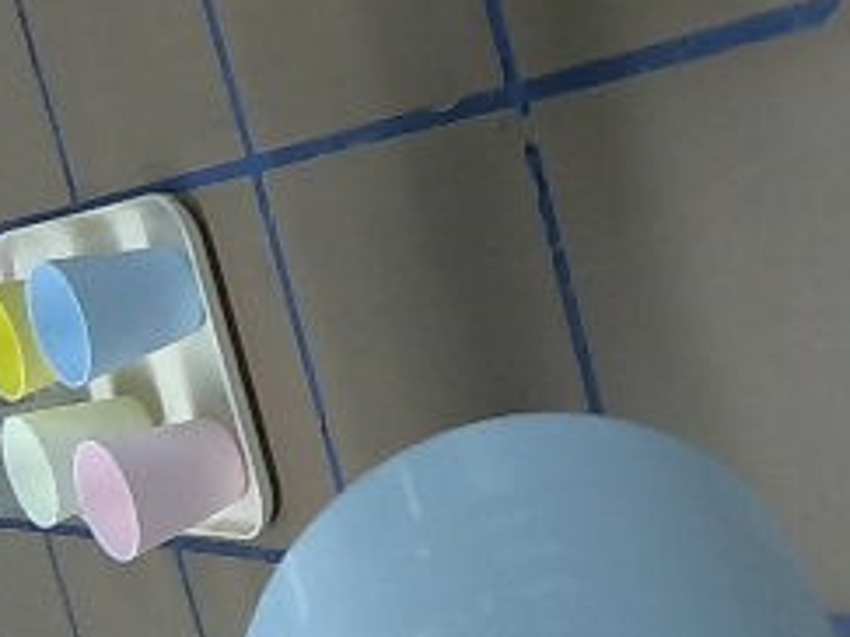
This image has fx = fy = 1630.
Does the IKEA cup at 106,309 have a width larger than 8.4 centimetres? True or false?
false
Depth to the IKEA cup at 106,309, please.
93.0 centimetres
